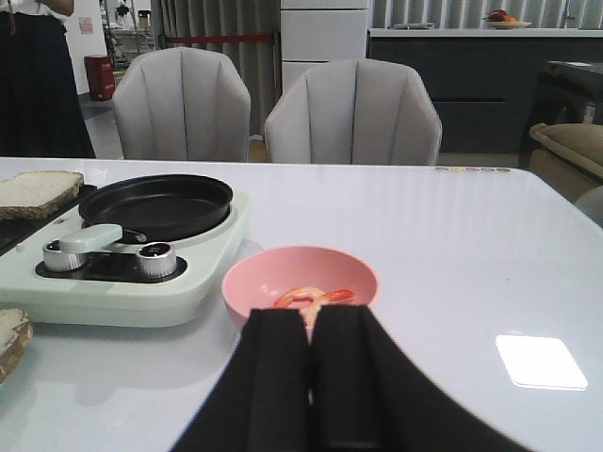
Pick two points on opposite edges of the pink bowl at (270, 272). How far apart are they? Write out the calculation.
Real size ≈ 13.3 cm
Edges: (223, 295), (370, 267)
Apparent size = √((370 − 223)² + (295 − 267)²) = 150 px
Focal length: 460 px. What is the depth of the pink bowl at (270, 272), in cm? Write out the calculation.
Depth = focal length × real size ÷ apparent size = 460 × 13.3 ÷ 150 = 40.8 cm
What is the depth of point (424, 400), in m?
0.075
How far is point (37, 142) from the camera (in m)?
2.172
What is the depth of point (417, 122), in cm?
122.8
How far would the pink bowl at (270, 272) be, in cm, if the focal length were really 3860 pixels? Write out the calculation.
Depth = focal length × real size ÷ apparent size = 3860 × 13.3 ÷ 150 = 342.3 cm
